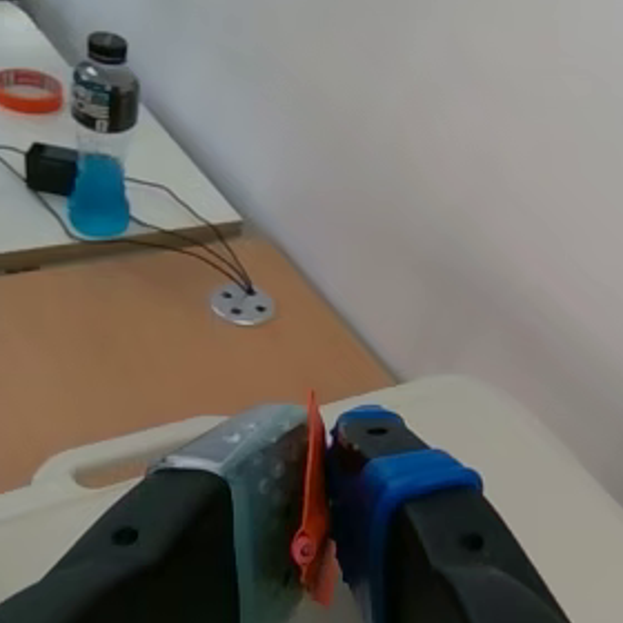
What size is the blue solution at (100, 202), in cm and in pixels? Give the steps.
Real span ≈ 9.1 cm
Edge pixels: (100, 154), (100, 236)
Span in the image = 236 − 154 = 82 px
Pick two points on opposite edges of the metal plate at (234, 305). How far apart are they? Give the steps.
Real span ≈ 7.5 cm
Edge pixels: (210, 299), (275, 312)
Span in the image = √((275 − 210)² + (312 − 299)²) = 66 px
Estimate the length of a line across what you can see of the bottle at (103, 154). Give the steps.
Real span ≈ 22.2 cm
Edge pixels: (102, 237), (106, 34)
Span in the image = √((106 − 102)² + (237 − 34)²) = 203 px
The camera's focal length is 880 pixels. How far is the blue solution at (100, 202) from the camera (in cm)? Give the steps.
Depth = focal length × real span ÷ span in the image = 880 × 9.1 ÷ 82 = 97.7 cm
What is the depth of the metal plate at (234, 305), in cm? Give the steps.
Depth = focal length × real span ÷ span in the image = 880 × 7.5 ÷ 66 = 100.0 cm
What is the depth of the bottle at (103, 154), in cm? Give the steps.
Depth = focal length × real span ÷ span in the image = 880 × 22.2 ÷ 203 = 96.2 cm
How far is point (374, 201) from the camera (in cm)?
93.5
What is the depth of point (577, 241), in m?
0.745
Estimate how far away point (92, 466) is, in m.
0.512
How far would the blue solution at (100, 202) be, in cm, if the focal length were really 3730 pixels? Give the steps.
Depth = focal length × real span ÷ span in the image = 3730 × 9.1 ÷ 82 = 413.9 cm
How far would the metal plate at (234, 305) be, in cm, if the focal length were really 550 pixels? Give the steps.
Depth = focal length × real span ÷ span in the image = 550 × 7.5 ÷ 66 = 62.5 cm
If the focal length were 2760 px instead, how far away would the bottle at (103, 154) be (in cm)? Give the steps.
Depth = focal length × real span ÷ span in the image = 2760 × 22.2 ÷ 203 = 301.8 cm
